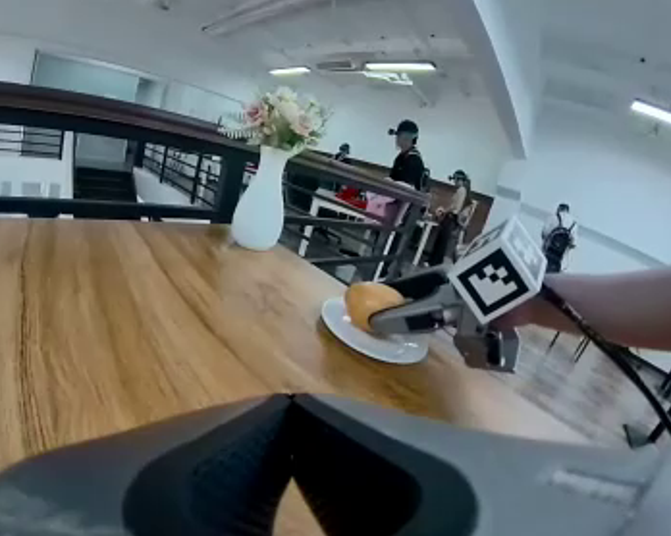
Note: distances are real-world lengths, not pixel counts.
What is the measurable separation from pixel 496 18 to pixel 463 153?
3047 millimetres

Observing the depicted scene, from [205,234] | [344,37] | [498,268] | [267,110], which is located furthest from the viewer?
[344,37]

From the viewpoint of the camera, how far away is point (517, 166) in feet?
13.314

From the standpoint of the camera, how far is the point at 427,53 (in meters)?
3.668

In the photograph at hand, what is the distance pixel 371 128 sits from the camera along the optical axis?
4.993m

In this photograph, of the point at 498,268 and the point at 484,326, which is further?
the point at 484,326

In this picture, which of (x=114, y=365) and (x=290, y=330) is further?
(x=290, y=330)

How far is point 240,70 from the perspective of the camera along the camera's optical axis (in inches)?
203.86

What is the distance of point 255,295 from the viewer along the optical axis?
1.271 feet

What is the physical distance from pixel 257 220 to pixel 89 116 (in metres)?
0.403

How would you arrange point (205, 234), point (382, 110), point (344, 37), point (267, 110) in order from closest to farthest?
point (267, 110)
point (205, 234)
point (344, 37)
point (382, 110)

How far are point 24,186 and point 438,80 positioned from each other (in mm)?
7058

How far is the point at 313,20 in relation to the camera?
377.9cm

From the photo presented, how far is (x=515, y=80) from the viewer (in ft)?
7.427

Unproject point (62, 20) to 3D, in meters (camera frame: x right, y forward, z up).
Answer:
(-4.308, 2.500, 4.125)

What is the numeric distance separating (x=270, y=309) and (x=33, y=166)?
5.478m

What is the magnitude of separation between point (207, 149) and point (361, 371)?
0.609 m

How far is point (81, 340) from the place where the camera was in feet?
0.630

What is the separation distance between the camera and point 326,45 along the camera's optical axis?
14.415 ft

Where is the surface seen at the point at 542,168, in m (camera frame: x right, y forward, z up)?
(3.118, 3.867, 1.395)

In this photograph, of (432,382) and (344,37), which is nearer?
(432,382)

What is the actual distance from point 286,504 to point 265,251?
1.523ft

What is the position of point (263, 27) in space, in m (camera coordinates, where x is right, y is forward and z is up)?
(-1.169, 4.266, 4.449)
